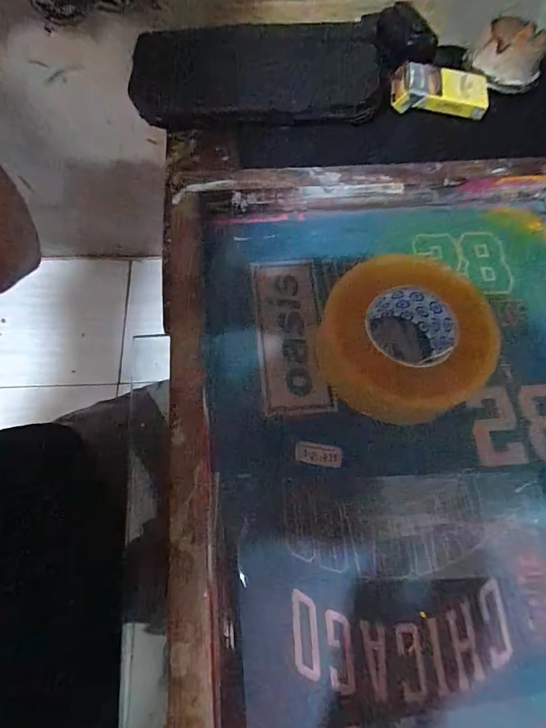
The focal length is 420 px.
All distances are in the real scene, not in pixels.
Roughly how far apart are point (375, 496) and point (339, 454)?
4.5cm

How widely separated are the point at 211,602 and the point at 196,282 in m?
0.263

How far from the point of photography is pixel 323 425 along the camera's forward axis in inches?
14.74

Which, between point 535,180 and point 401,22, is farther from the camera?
point 401,22

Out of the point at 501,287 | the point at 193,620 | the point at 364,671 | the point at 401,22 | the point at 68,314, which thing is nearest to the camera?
the point at 193,620

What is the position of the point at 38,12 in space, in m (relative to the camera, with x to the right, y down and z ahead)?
(-0.385, -0.579, 0.694)

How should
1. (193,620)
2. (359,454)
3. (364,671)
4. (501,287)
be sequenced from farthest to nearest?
(501,287), (359,454), (364,671), (193,620)

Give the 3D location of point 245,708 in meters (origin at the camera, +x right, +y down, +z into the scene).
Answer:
(-0.019, 0.232, 0.283)

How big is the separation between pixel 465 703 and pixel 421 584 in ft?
0.256

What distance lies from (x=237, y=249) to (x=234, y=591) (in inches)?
12.42

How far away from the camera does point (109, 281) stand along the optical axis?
3.789 feet

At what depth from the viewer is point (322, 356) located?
0.398m

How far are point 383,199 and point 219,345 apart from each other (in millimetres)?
245

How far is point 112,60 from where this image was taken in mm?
756

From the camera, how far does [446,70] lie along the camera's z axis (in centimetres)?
52.6

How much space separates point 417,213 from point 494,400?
0.219 metres

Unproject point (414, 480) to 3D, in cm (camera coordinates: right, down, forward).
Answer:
(12.0, 9.9, 35.9)

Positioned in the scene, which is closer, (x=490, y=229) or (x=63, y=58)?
(x=490, y=229)

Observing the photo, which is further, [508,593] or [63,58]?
[63,58]

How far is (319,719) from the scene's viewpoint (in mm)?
288

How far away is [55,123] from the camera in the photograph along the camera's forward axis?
88.7cm

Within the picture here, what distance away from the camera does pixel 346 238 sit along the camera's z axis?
457 mm

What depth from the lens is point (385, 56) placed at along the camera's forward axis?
0.531m
